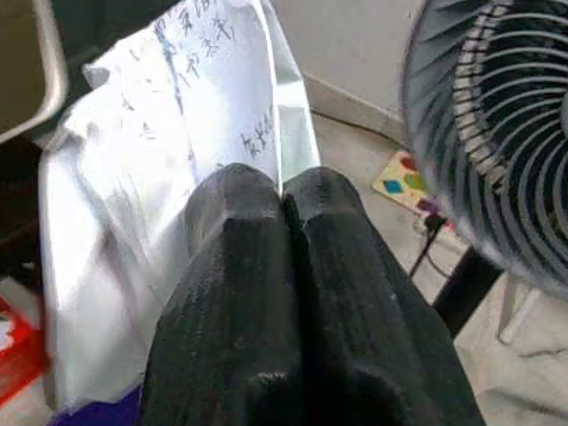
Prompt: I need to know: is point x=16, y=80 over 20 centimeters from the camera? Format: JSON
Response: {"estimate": true}

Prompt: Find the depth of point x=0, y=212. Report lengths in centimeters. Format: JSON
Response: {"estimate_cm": 49}

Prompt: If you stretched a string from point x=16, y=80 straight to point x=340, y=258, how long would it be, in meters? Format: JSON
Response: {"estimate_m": 0.41}

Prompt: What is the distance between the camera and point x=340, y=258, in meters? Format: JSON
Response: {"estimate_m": 0.07}

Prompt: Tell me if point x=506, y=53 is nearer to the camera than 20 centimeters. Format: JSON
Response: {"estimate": false}

